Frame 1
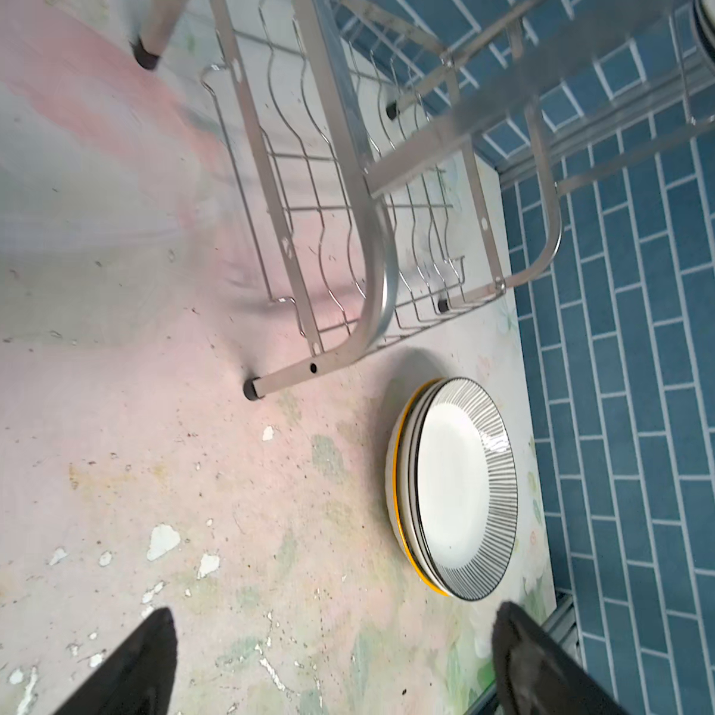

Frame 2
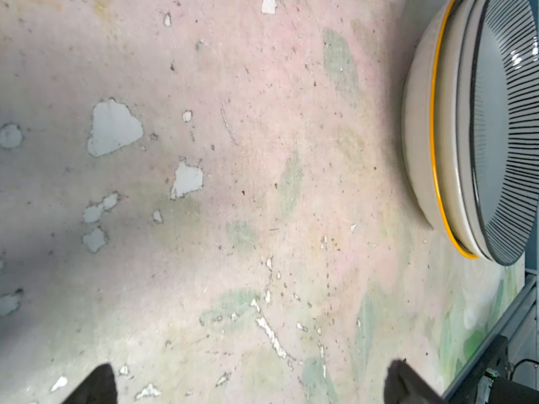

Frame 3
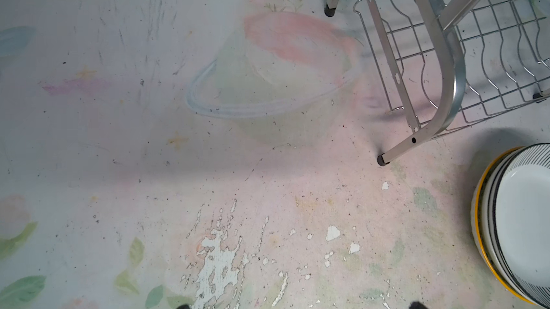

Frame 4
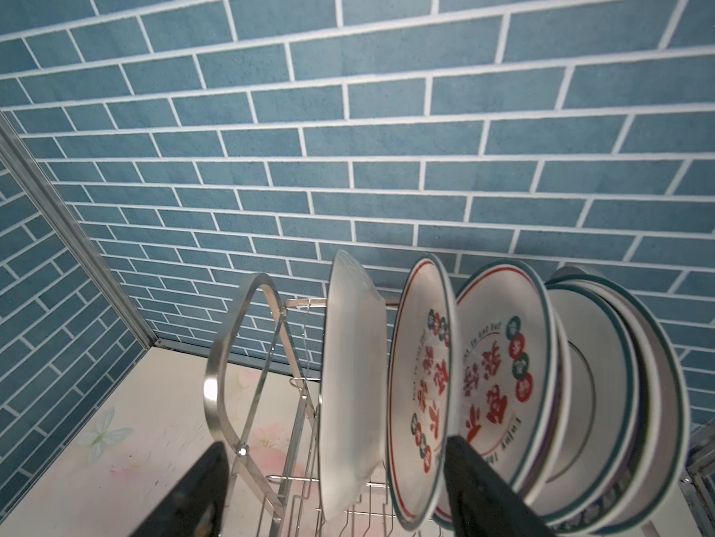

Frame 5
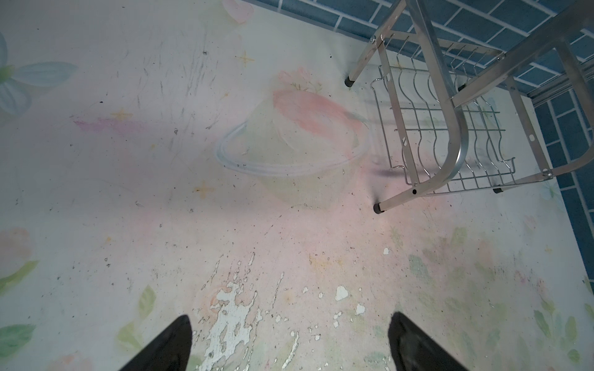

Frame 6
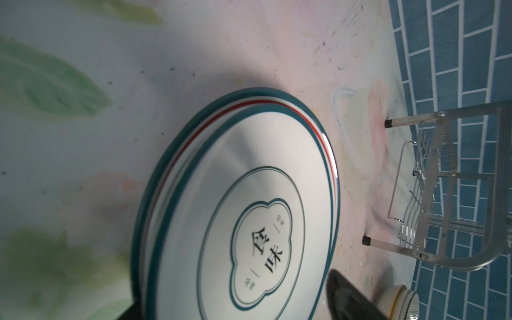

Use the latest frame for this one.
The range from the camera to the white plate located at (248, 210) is 14.4cm.
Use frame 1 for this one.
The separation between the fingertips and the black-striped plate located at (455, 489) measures 37.3cm.
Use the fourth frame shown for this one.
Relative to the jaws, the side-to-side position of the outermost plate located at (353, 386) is 1.4cm right.
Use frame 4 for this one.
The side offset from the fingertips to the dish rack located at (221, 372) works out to 9.2cm left.
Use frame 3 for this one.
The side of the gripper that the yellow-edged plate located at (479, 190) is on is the right.
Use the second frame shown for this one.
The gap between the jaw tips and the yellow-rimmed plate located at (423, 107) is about 19.1cm.
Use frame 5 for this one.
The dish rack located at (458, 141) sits 23.6cm from the gripper's fingertips.
